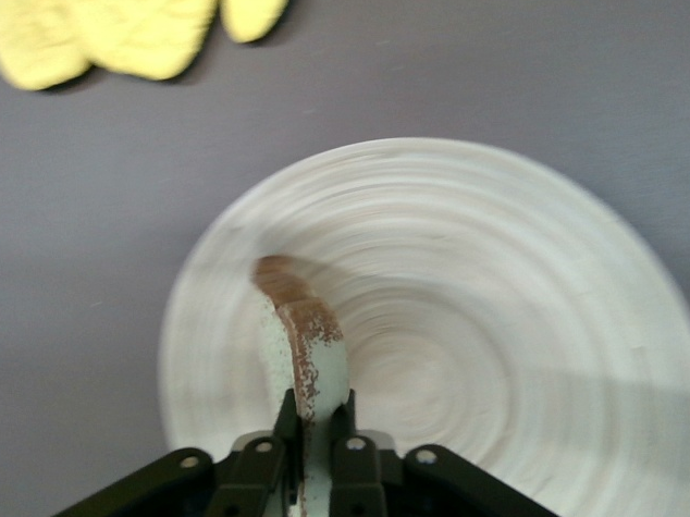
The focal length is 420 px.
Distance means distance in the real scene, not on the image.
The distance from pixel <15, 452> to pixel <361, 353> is 33.7 cm.
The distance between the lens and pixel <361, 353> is 26.3 cm.
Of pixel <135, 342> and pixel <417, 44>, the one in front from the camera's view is pixel <417, 44>.
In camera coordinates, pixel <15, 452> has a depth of 36.9 cm.
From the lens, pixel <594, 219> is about 20.7 cm away.
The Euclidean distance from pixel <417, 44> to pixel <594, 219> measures 14.6 cm.
